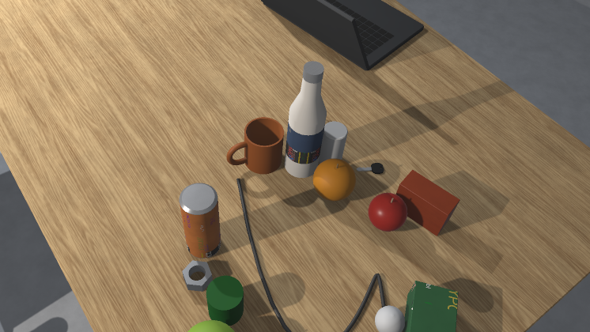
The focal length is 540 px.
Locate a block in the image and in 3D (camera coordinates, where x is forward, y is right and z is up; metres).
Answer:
[426,201], at (0.852, 0.210, -0.057)

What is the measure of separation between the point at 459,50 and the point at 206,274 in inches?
29.92

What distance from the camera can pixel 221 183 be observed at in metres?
0.922

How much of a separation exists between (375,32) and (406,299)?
62.2 cm

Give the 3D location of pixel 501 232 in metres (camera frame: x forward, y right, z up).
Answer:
(0.902, 0.348, -0.113)

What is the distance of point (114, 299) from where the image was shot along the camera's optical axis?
0.784 m

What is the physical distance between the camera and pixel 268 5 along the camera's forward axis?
122.0cm

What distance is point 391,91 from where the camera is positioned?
1092 mm

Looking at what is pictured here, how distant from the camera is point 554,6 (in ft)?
8.408

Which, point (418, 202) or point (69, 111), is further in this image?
point (69, 111)

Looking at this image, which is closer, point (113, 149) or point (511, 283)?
point (511, 283)

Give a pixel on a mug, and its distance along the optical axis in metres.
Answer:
(257, 153), 0.897 metres

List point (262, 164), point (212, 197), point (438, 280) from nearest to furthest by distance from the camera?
point (212, 197) → point (438, 280) → point (262, 164)

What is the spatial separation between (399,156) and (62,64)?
0.690 metres

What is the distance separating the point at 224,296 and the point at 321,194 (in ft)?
0.803

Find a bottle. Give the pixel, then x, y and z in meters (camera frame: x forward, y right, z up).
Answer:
(306, 124), at (0.831, 0.018, 0.065)

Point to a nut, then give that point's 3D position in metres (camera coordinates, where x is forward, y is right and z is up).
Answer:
[196, 268], at (0.811, -0.148, -0.154)

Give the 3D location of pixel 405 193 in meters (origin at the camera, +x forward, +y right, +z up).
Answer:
(0.874, 0.180, -0.044)

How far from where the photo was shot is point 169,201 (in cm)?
89.3

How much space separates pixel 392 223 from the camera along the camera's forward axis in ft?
2.783

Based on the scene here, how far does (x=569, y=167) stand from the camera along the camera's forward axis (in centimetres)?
100.1
